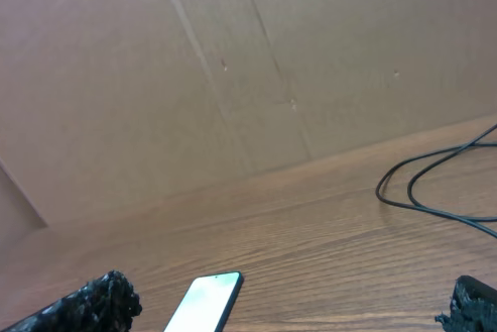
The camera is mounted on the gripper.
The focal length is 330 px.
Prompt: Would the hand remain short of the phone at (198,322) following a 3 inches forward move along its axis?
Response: yes

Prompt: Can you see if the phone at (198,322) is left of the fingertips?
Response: yes

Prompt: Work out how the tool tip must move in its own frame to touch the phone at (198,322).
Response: left by 4.3 inches / down by 9.1 inches / forward by 7.3 inches

